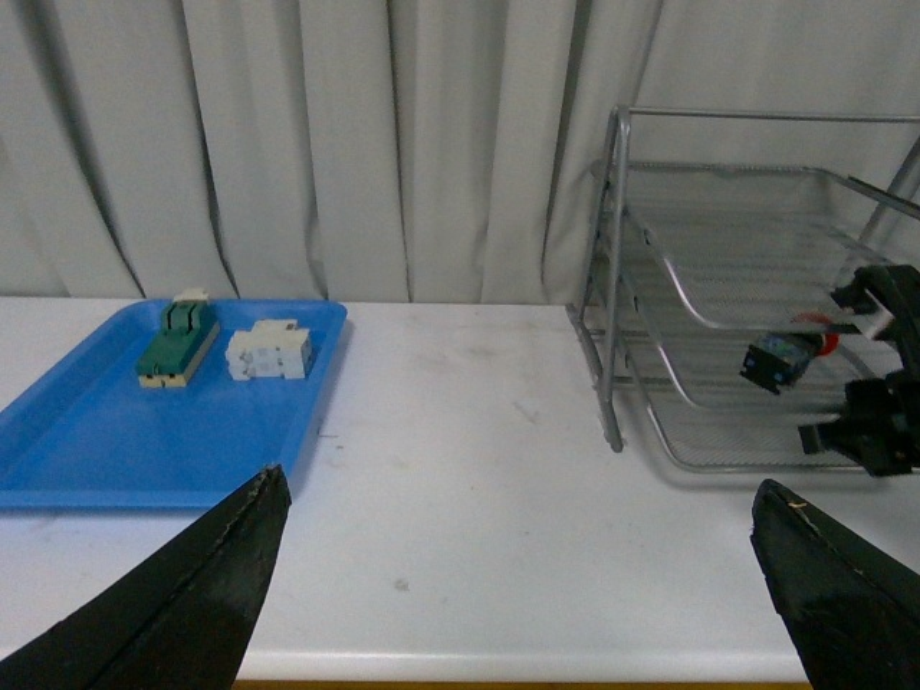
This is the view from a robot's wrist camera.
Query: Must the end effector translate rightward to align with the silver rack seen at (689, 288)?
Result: Yes.
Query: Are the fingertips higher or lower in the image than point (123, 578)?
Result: Higher.
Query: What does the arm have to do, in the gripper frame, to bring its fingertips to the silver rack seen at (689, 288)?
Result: 0.142 m to the right; 0.081 m down; 0.269 m forward.
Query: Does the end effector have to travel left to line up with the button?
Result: No.
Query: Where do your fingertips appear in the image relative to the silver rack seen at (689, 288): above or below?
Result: Below.
